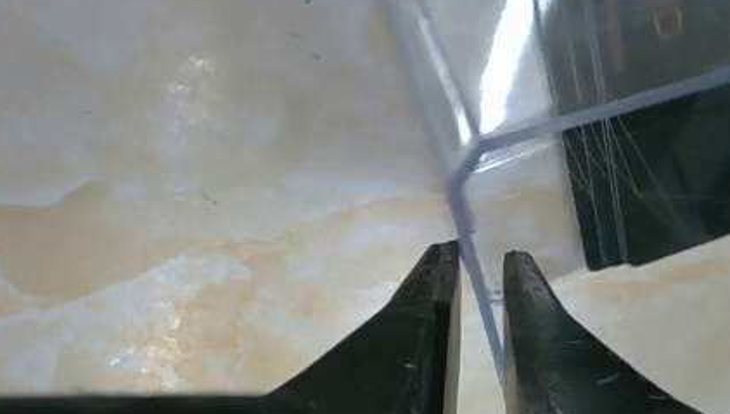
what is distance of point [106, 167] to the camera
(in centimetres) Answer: 15.3
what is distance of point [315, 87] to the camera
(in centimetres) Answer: 14.8
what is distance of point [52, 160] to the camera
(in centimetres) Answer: 15.1
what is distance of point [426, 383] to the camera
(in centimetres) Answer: 8.5
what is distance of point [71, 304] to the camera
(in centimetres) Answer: 17.3
